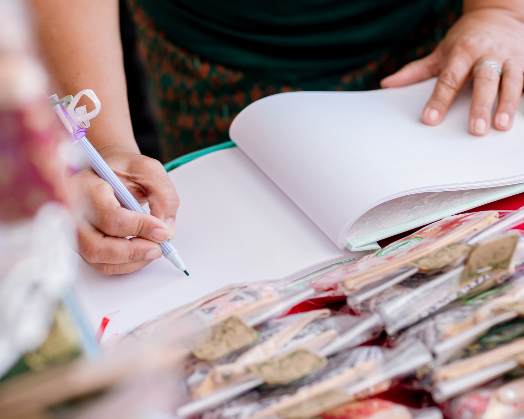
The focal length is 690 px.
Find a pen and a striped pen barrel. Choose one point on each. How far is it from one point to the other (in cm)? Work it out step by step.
Pen: pixel (99, 159), depth ≈ 43.3 cm
Striped pen barrel: pixel (123, 194), depth ≈ 43.9 cm
Difference in the image plane ≈ 2.6 cm
Depth difference = 43.9 - 43.3 = 0.6 cm
Distance = sqrt(difference in the image plane^2 + depth difference^2) = sqrt(2.6^2 + 0.6^2) = 2.7 cm
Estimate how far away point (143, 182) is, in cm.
46.3
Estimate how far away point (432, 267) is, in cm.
32.5
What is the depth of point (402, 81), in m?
0.58
